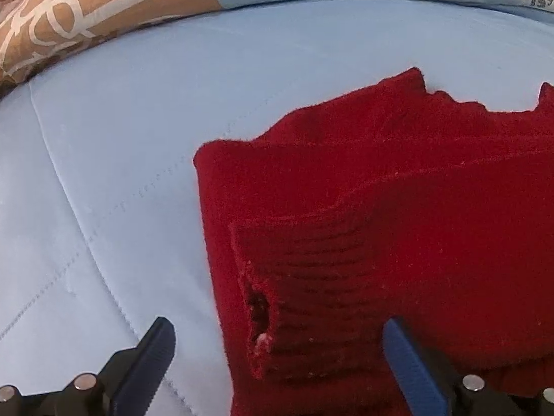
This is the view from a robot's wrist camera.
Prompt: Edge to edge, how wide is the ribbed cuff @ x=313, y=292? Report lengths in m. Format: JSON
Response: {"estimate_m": 0.056}

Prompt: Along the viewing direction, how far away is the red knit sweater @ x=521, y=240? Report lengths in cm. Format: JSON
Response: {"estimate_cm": 11.6}

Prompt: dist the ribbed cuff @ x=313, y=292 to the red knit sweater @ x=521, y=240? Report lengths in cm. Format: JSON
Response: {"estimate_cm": 10.5}

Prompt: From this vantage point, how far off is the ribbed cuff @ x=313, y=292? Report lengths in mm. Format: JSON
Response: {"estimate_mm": 120}

